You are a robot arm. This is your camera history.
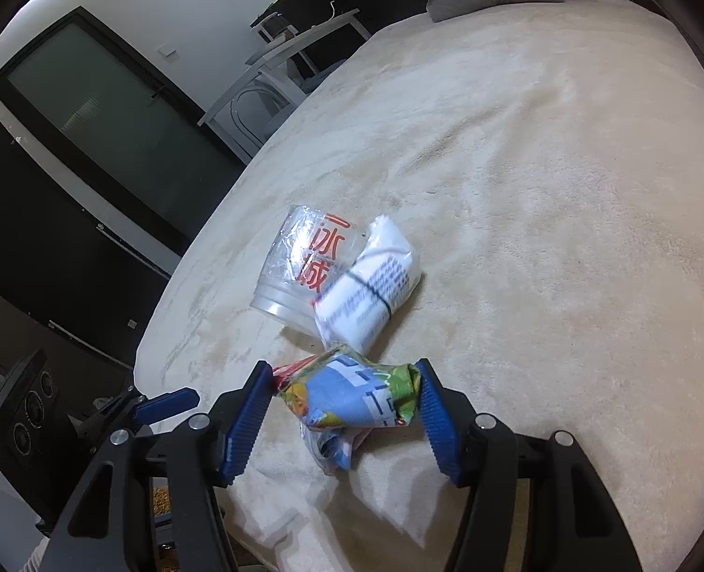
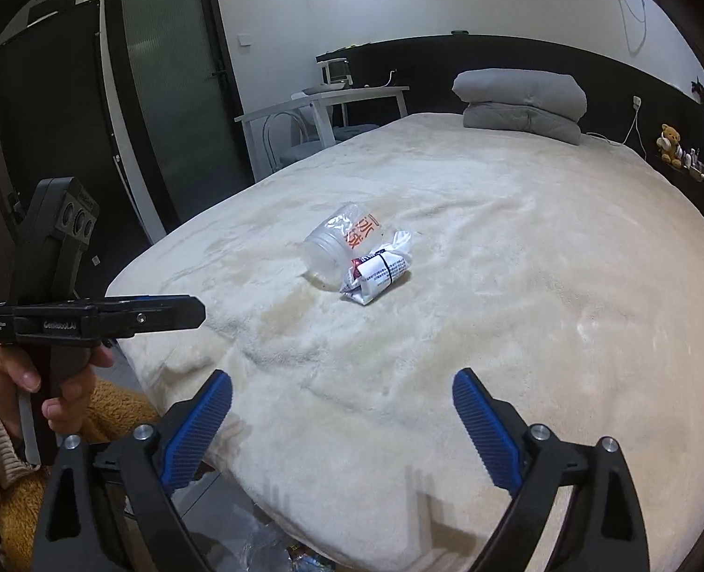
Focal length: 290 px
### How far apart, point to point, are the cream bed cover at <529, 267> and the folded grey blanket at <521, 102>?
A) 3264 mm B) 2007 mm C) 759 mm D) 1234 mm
D

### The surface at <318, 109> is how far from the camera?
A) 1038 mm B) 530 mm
A

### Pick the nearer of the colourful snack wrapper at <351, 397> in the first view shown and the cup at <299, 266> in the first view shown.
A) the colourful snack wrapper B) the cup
A

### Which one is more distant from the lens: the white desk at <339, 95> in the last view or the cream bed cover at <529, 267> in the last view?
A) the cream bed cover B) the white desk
B

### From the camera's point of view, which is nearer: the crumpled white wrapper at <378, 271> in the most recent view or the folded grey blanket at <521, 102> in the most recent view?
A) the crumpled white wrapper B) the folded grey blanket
A

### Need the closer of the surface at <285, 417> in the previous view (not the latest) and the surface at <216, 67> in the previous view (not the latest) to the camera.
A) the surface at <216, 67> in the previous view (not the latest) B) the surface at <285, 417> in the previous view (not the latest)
B

